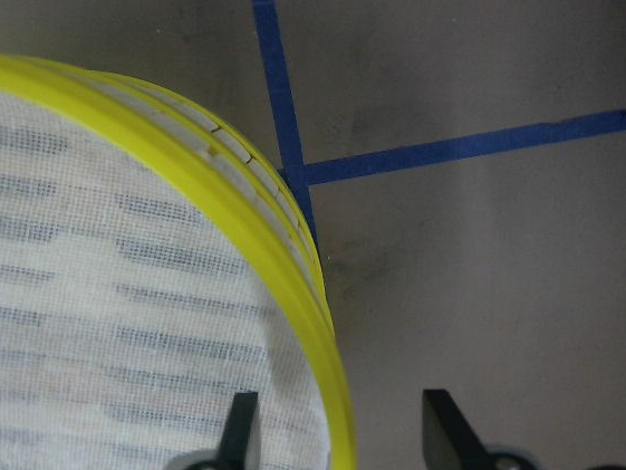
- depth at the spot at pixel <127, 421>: 170 mm.
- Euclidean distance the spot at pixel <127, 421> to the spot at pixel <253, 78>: 148 mm.
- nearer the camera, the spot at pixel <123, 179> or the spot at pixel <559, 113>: The spot at pixel <123, 179>.
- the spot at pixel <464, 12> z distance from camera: 224 mm.
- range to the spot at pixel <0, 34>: 223 mm.
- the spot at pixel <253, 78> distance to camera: 230 mm.
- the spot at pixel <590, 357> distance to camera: 264 mm.
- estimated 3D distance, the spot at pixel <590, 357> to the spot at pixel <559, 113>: 125 mm.
